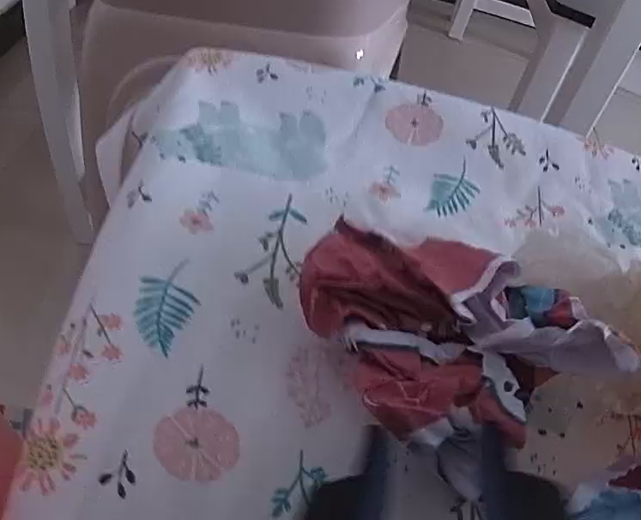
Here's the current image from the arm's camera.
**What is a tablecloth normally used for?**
Covering and protecting a table.

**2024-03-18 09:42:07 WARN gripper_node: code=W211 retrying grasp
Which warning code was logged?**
The logged warning code is W211.

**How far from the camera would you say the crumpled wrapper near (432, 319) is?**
126 millimetres.

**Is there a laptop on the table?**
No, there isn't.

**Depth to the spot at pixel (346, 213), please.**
188 millimetres.

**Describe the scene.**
A table is covered with a white cloth printed with leaves, flowers and citrus slices. A crumpled red and white wrapper lies on it, with dark gripper tips at the bottom edge. Pale chairs and a tiled floor are visible beyond the table.

